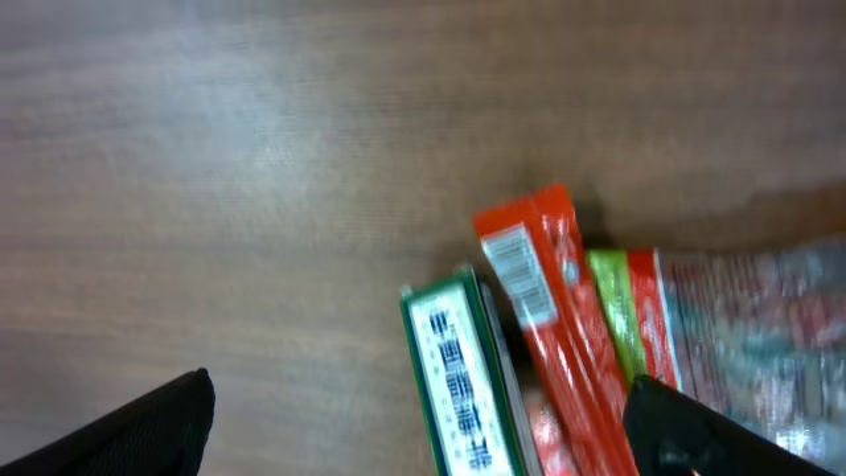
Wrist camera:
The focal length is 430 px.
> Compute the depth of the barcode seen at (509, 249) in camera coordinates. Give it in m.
0.150 meters, roughly.
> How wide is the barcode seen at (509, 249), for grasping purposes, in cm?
1.5 centimeters, roughly.
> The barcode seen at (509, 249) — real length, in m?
Estimated 0.034 meters.
